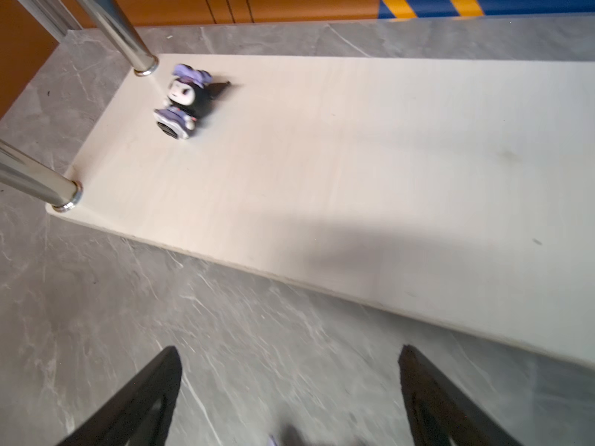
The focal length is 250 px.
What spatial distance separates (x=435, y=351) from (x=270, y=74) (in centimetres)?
26.5

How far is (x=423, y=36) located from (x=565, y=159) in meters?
0.234

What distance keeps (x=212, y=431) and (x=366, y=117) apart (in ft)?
0.873

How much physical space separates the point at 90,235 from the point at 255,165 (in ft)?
0.762

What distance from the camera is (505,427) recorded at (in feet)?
0.582

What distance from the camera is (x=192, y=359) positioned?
0.221m

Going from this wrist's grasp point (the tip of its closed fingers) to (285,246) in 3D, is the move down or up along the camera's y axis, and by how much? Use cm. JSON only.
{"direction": "up", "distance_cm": 3.2}

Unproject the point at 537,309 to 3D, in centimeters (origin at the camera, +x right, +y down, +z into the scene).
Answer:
(13.0, 4.3, 14.2)

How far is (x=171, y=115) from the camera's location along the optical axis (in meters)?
0.209

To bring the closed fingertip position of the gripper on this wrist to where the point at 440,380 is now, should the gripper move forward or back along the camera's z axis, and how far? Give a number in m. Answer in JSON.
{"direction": "back", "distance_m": 0.019}

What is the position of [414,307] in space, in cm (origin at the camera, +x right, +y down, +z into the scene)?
(6.8, 4.6, 15.1)

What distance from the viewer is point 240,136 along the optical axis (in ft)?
0.713

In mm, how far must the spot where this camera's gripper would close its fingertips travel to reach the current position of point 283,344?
129

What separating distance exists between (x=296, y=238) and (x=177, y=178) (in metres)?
0.118

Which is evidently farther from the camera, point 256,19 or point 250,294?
point 256,19

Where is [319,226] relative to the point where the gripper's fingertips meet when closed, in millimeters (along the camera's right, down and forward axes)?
(20, -46, 82)

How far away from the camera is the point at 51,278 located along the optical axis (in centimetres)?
27.4

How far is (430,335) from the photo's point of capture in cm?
20.2

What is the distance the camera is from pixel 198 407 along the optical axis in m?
0.208

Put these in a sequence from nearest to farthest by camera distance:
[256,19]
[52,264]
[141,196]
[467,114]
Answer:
[467,114]
[141,196]
[52,264]
[256,19]

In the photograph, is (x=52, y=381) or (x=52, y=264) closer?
(x=52, y=381)

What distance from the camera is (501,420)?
179 mm

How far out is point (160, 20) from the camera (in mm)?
445

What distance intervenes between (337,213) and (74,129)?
42.3cm

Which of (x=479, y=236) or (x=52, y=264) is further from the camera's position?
(x=52, y=264)

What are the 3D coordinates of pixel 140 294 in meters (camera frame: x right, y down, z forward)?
(-0.160, 0.068, 0.250)

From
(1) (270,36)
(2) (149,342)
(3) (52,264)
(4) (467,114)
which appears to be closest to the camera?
(4) (467,114)
